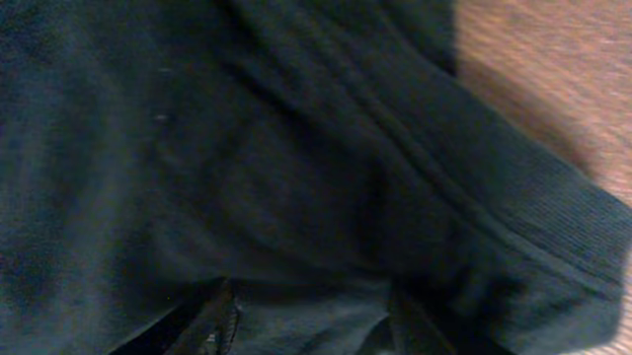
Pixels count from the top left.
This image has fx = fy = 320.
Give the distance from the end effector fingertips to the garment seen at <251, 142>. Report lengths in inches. Approx. 1.9 inches
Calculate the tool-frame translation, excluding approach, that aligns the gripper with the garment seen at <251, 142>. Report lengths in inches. 0.7 inches left, then 1.6 inches up
